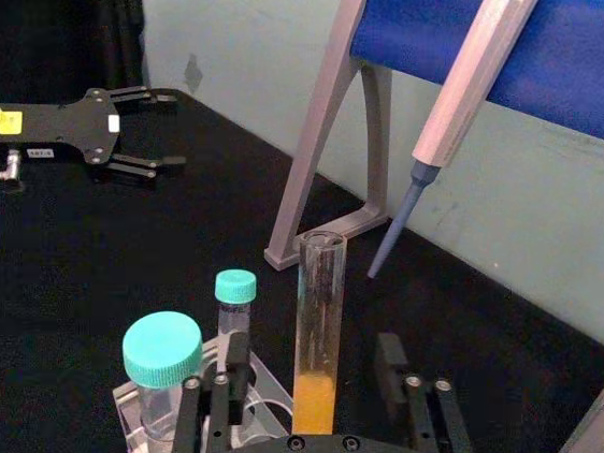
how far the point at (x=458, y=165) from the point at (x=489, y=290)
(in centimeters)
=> 13.0 cm
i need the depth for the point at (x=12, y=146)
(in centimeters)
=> 31.6 cm
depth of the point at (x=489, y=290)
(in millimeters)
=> 426 mm
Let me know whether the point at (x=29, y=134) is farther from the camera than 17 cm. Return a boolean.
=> true
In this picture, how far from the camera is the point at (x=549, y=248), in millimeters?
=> 394 mm
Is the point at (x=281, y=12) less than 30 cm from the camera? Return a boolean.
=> false
